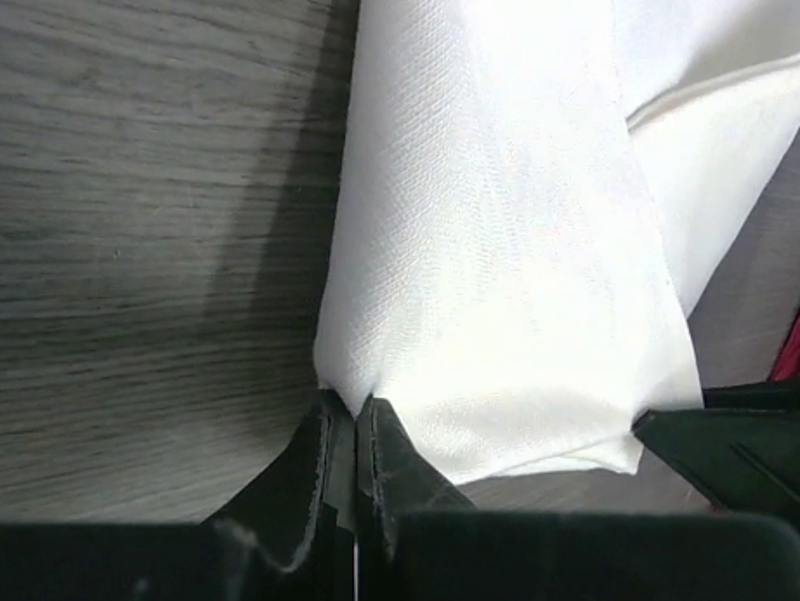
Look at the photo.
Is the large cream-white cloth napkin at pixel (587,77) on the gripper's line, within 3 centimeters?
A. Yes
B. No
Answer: B
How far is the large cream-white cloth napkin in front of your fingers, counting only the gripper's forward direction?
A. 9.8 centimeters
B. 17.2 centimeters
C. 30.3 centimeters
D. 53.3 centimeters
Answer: A
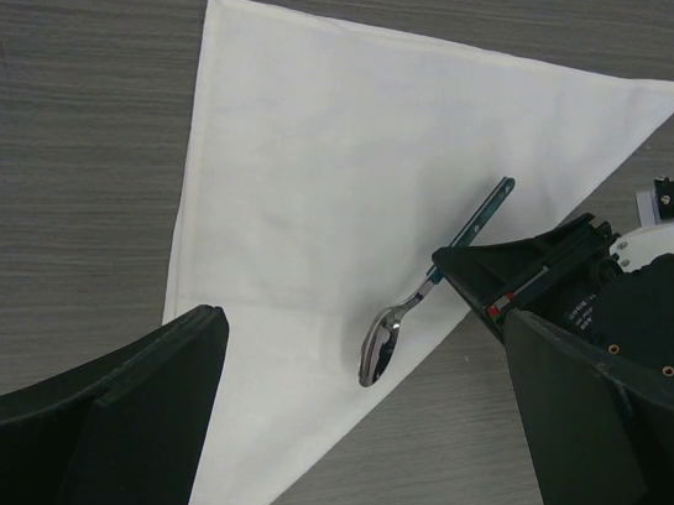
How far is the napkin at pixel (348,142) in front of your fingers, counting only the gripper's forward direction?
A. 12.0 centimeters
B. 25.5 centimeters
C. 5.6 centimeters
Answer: B
